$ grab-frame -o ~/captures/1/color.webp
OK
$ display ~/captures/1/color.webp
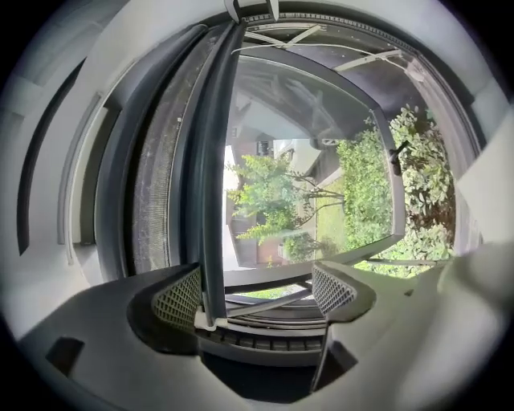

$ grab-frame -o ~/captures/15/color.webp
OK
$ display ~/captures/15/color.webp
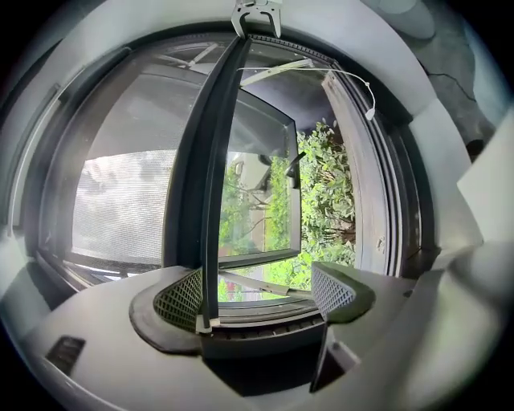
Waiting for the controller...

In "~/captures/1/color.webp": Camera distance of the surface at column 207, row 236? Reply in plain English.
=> The depth is 79 mm.
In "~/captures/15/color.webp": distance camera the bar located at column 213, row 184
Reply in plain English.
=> 113 mm from the camera.
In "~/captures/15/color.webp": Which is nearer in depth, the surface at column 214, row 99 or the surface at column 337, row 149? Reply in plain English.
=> Going with the surface at column 214, row 99.
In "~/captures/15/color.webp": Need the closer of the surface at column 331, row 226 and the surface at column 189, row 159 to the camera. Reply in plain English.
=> The surface at column 189, row 159 is the nearer one.
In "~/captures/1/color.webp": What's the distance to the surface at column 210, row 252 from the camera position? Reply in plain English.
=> About 79 mm.
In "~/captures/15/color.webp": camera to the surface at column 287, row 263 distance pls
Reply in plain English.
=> It's 704 mm away.
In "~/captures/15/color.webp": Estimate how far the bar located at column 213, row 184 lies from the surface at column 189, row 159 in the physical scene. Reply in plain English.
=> It comes to 37 mm.
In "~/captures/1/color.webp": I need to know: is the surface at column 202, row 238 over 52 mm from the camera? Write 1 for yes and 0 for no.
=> 1
